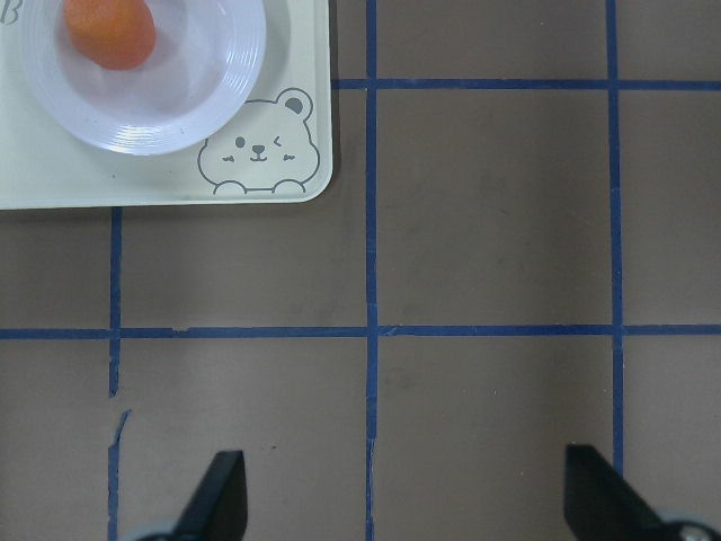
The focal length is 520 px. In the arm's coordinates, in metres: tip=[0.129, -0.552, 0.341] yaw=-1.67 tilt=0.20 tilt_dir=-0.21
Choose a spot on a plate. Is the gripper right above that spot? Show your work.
Plate: pixel (210, 85)
Going straight down, the gripper lands at: (370, 360)
Error right in the picture ≈ -0.148 m
Error up in the picture ≈ 0.267 m
Picture right, in the arm's axes = (cos(yaw), sin(yaw)) = (cos(-1.67), sin(-1.67)) = (-0.099, -0.995)
Picture up, in the arm's axes = (-sin(yaw), cos(yaw)) = (0.995, -0.099)
Move = error right × picture right + error up × picture up = -0.148 × (-0.099, -0.995) + 0.267 × (0.995, -0.099) = (0.280, 0.121) m
Target = tip + move = (0.129, -0.552) + (0.280, 0.121) = (0.409, -0.431) m
Distance to move = √(0.280² + 0.121²) = 0.305 m
Lined up (within 0.02 m)? 0.305 ≥ 0.02, so no
